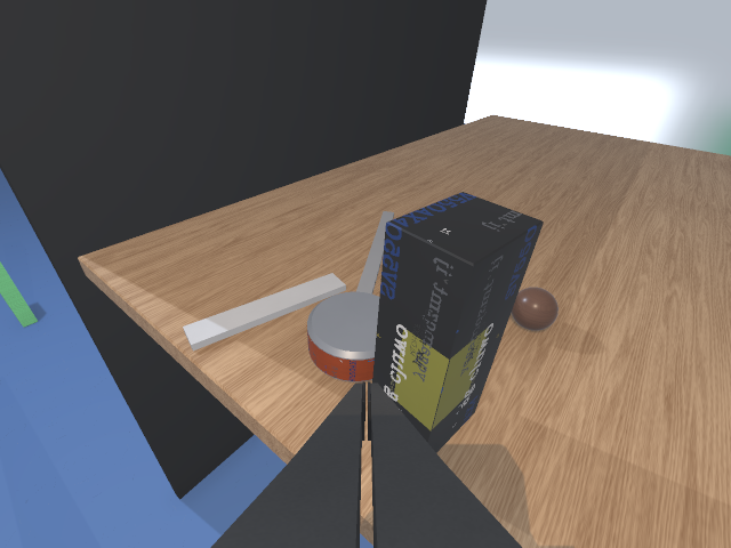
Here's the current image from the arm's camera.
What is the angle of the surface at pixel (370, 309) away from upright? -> 90°.
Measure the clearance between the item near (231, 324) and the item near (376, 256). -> 1.3 cm.
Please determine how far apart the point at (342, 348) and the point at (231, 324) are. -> 12.2 cm.
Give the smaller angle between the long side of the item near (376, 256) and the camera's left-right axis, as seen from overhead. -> 80°.
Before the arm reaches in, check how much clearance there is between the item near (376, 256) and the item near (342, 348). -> 1.3 cm.
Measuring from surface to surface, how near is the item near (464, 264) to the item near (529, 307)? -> 10.9 cm.
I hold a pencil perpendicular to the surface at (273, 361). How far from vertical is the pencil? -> 0°.
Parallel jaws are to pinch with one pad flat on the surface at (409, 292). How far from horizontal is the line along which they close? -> 0°.
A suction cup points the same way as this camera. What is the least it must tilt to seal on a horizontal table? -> 55°.
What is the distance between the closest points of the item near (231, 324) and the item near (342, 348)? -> 3.4 cm.
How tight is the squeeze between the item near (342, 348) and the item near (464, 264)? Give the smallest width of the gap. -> 2.0 cm.
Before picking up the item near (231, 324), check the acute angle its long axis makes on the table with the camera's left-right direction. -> 36°.
